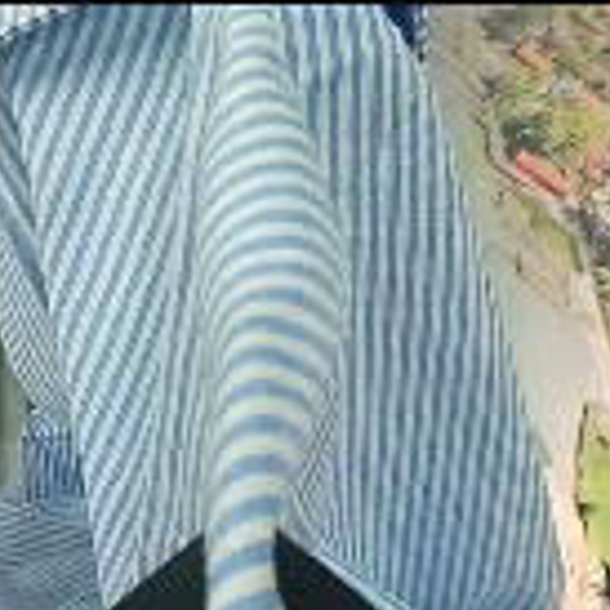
Measure how far point (594, 576) and point (581, 126) are from each other. Give it in inches. No need to be exact. Answer in JSON.
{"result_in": 12}
At what distance from the camera does point (598, 193) appear? Give it in inches. No need to be exact. Answer in JSON.
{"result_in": 23}
Please estimate how far point (532, 296) lies from point (585, 411). Give it in inches. No need to be exact. Answer in JSON.
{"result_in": 3}
what is distance of point (607, 296) to the camera
Give it in inches. No need to be exact. Answer in JSON.
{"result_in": 21}
Which has the larger distance to the camera, point (563, 305) or point (581, 126)? Answer in JSON.
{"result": "point (581, 126)"}
What's the z-distance of point (594, 576) from the camera? Give it in inches. No need to be exact. Answer in JSON.
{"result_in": 17}
In three-dimensional space, how far apart are point (563, 305) and point (598, 193)? Give it in inches. No need to be exact. Answer in JSON.
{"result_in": 3}
